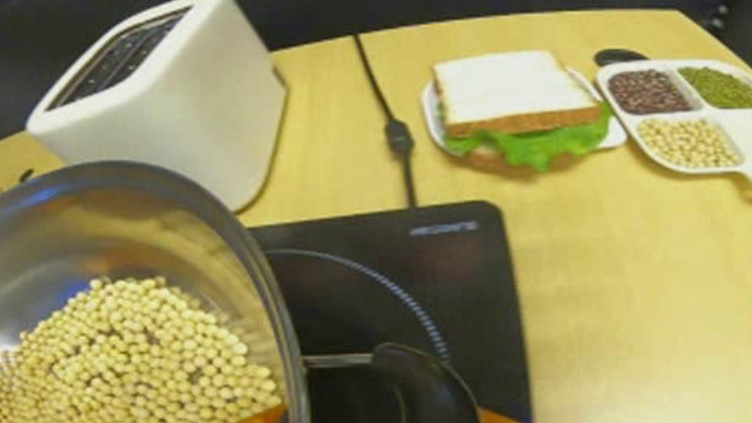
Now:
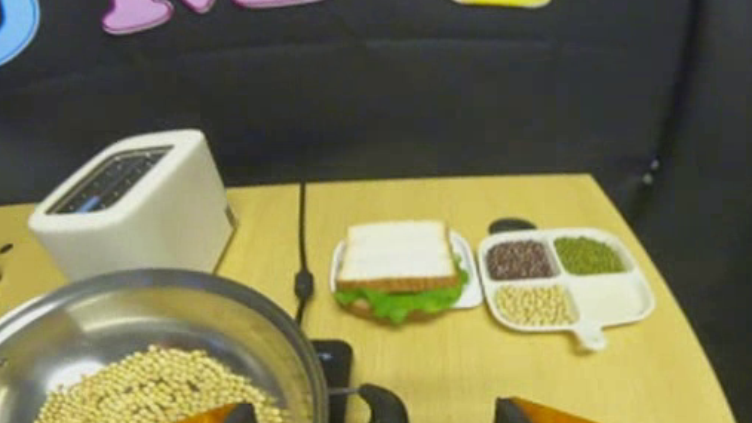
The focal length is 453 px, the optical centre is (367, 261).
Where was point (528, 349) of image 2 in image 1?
[695, 197]
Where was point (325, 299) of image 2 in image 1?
[429, 152]
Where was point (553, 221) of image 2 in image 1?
[664, 53]
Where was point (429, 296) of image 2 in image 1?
[568, 134]
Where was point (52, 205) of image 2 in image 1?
[53, 101]
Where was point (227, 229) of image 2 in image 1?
[279, 91]
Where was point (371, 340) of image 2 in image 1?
[505, 197]
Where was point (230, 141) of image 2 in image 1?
[259, 5]
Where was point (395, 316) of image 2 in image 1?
[534, 163]
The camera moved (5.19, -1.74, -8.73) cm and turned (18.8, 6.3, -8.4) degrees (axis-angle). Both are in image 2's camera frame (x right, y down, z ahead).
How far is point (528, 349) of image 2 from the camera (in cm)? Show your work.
In image 1: (695, 197)
Lens distortion: too large to triangulate
Estimated depth ≈ 33.1 cm
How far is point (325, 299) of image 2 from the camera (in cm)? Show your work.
In image 1: (429, 152)
Lens distortion: too large to triangulate
Estimated depth ≈ 40.3 cm
